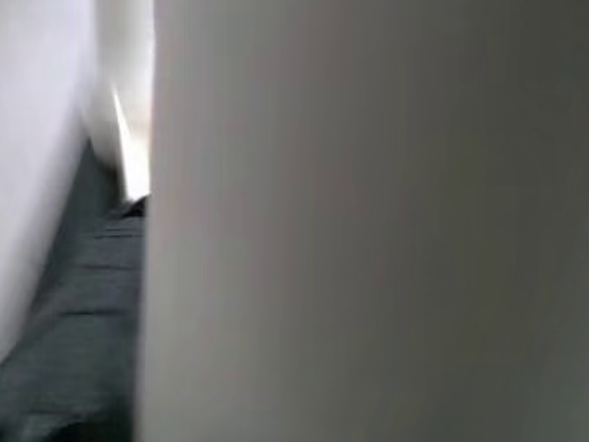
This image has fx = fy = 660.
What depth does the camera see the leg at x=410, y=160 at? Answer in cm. It's about 5.3 cm away.
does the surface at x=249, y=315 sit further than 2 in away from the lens Yes
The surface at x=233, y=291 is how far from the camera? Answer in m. The surface at x=233, y=291 sits about 0.067 m away.
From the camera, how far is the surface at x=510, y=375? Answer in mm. Estimated at 64 mm.
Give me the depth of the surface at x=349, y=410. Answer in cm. 6.7 cm, roughly.
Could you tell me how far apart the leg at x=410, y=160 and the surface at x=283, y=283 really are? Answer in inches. Best guess: 0.7 in.
